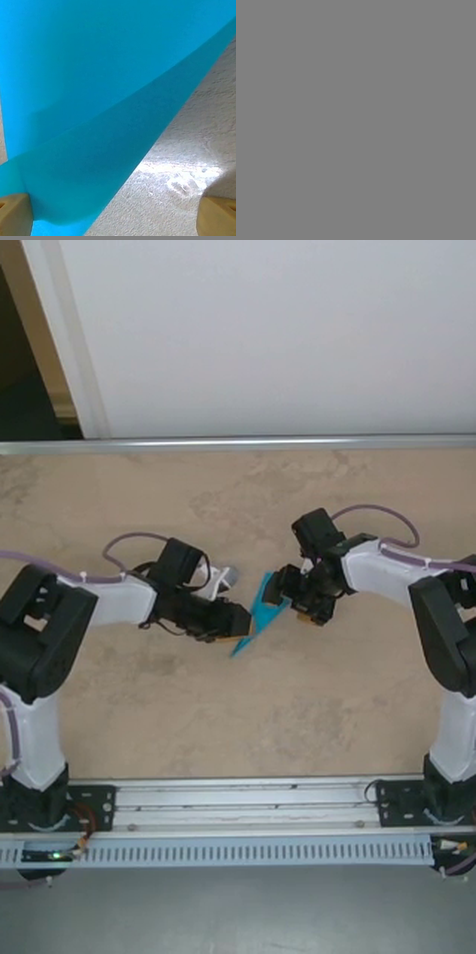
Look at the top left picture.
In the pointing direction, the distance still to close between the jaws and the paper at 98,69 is 0.5 in.
